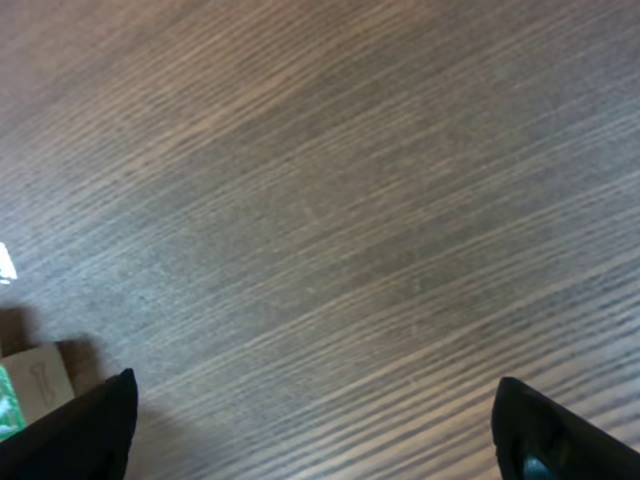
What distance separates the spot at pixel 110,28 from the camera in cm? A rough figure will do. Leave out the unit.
19
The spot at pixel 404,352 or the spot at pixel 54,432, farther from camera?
spot at pixel 404,352
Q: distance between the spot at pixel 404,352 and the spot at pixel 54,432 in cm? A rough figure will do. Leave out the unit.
14
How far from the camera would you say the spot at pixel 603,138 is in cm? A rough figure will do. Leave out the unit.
17
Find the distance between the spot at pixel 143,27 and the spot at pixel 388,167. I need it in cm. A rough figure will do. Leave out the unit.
12
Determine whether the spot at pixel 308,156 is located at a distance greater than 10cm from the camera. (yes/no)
yes
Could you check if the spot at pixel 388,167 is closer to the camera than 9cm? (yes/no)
no
